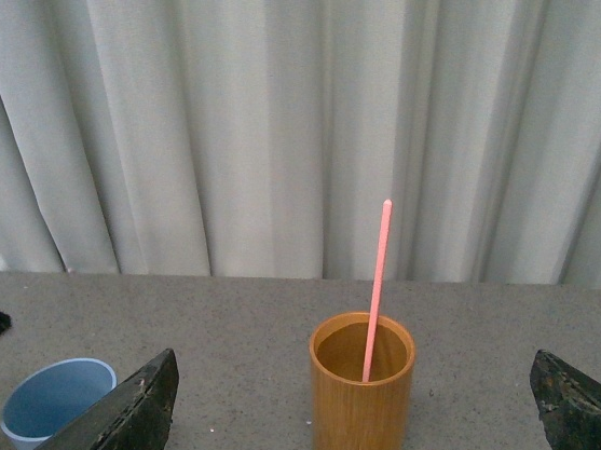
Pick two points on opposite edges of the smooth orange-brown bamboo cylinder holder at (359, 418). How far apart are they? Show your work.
Real size ~ 7.2 cm
Edges: (313, 400), (408, 400)
Size in pixels = 408 - 313 = 95 px
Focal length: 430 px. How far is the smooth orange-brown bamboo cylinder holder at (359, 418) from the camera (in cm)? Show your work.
Depth = focal length * real size / size in pixels = 430 * 7.2 / 95 = 32.6 cm
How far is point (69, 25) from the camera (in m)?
0.512
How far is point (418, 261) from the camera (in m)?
0.682
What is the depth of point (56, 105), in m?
0.526
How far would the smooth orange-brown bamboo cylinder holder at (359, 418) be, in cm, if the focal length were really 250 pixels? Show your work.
Depth = focal length * real size / size in pixels = 250 * 7.2 / 95 = 18.9 cm
